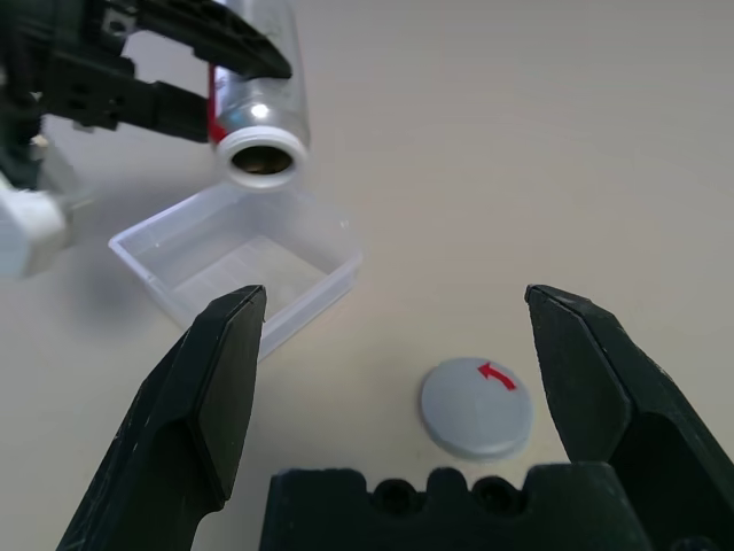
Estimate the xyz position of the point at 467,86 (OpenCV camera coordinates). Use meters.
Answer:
(0.108, -0.189, 0.452)

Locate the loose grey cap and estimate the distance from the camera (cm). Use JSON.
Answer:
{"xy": [476, 406], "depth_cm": 19.8}

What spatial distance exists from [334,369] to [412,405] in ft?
0.141

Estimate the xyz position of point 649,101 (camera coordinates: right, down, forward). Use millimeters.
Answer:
(254, -152, 392)

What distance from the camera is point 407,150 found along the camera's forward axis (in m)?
0.371

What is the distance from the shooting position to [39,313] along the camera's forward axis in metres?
0.275

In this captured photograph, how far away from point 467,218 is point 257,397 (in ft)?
0.573

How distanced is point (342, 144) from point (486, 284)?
202mm

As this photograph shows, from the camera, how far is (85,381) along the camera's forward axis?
0.234 meters

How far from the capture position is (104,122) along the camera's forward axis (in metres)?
0.217

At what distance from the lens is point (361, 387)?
215 mm

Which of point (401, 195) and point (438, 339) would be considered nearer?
point (438, 339)

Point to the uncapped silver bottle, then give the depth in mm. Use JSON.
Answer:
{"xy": [255, 103], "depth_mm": 222}

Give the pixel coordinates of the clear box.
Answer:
(235, 262)

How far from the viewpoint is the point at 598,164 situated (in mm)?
329

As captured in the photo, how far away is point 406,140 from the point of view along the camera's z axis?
384 millimetres

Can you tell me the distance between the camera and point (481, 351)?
22.3 centimetres

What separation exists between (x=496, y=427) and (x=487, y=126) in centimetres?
28.0

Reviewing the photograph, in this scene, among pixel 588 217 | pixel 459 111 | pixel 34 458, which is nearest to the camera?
pixel 34 458
